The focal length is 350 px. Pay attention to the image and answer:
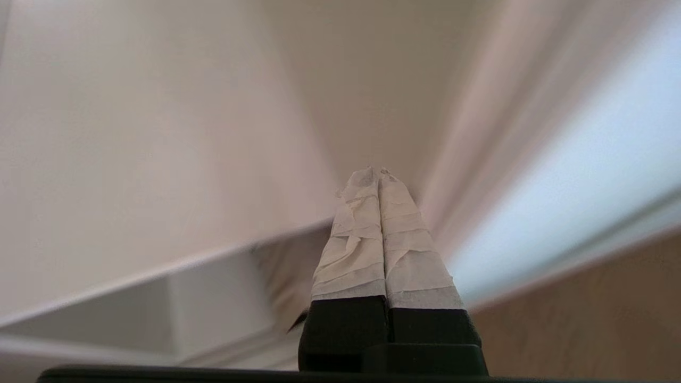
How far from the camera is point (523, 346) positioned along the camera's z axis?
0.797 m

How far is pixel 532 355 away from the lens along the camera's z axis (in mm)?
797

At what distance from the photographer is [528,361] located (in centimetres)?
78.2

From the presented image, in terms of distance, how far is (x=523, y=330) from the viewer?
0.813 meters

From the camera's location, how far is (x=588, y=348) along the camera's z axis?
0.784 metres

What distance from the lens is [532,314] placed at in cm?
83.2

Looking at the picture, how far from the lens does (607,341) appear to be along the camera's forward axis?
2.598 ft

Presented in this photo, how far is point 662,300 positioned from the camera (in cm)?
84.2

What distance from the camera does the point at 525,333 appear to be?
81.0cm
